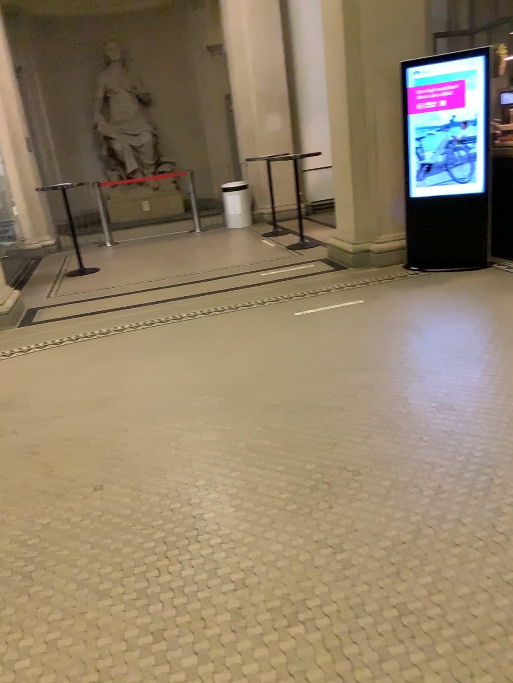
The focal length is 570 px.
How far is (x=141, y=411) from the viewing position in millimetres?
3166

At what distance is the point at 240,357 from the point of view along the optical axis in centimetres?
376

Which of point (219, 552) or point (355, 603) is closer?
point (355, 603)

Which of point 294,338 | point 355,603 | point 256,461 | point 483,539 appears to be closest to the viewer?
point 355,603

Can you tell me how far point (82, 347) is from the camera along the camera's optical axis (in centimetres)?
440

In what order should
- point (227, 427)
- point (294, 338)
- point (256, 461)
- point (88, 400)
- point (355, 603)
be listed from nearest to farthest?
point (355, 603) → point (256, 461) → point (227, 427) → point (88, 400) → point (294, 338)

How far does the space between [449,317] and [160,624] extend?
9.88 feet

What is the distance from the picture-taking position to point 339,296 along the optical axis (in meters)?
4.89

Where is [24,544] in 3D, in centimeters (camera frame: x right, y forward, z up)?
(-88, 216, -80)

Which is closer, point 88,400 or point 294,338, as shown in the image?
point 88,400

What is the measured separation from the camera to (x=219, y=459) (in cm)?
258

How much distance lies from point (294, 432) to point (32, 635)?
1397 millimetres

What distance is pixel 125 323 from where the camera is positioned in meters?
4.89

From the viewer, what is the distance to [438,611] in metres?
1.63

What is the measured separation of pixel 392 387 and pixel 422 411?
32 cm

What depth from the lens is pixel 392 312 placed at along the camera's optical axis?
4.28 meters

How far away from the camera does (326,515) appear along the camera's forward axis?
2.10m

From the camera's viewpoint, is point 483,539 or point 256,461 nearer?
point 483,539

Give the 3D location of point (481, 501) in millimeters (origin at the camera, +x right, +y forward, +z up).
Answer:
(822, 2064, -611)

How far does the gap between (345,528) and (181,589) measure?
603 mm

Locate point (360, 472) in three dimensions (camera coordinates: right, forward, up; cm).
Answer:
(44, 234, -57)

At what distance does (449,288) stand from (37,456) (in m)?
3.45

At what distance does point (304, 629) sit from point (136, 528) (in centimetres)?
81
